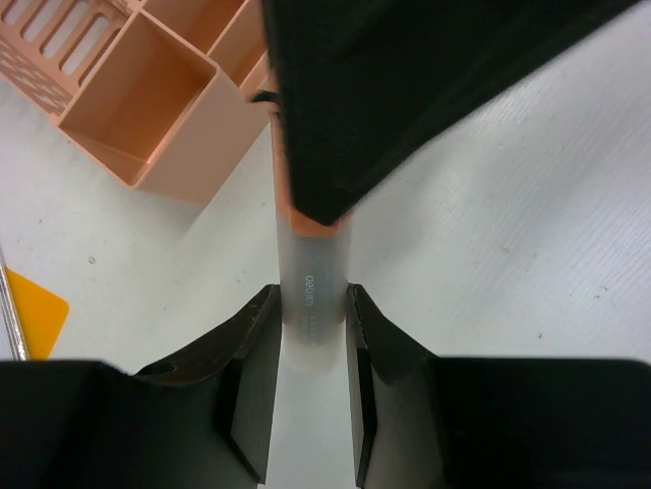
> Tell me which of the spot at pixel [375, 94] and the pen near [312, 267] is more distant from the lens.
the pen near [312, 267]
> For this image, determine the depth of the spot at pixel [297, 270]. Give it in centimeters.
12.6 cm
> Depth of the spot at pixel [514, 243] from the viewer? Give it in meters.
0.269 m
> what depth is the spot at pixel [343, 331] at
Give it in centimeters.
14.6 cm
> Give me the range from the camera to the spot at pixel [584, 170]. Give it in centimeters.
26.4 cm
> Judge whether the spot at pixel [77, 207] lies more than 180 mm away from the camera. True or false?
true
